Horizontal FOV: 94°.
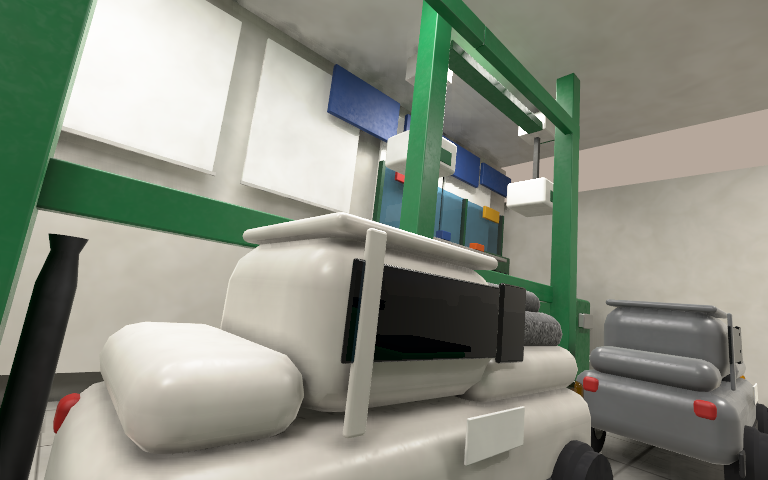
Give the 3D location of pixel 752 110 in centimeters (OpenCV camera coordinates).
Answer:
(435.8, -153.2, 423.7)

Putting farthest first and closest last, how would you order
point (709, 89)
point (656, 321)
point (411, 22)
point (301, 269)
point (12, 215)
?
1. point (709, 89)
2. point (411, 22)
3. point (656, 321)
4. point (12, 215)
5. point (301, 269)

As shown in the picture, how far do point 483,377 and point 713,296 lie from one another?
4.86m

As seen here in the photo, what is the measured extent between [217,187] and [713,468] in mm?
4464

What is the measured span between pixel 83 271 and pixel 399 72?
362.8 centimetres

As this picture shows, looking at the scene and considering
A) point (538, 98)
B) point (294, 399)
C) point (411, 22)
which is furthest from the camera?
point (411, 22)

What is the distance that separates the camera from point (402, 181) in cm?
453.6

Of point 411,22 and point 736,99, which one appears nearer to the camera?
point 411,22

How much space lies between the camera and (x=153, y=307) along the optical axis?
2712 millimetres

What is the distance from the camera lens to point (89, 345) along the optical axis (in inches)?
96.50

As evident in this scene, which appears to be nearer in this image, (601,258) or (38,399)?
(38,399)

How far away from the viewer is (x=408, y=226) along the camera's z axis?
8.108ft

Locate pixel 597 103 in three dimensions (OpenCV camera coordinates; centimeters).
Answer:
(264.1, -168.9, 443.2)

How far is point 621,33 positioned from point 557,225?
1.86 meters

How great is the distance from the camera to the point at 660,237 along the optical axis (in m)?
4.89

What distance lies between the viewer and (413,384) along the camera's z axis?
39.37 inches

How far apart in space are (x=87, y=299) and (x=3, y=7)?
6.741 feet

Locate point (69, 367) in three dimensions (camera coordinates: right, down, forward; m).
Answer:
(-2.087, 0.846, 2.377)

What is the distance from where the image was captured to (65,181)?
111.0 cm

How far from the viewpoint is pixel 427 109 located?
256.2cm

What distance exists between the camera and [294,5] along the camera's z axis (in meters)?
3.44

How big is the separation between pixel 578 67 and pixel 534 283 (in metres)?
2.45

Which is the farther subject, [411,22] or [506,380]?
[411,22]
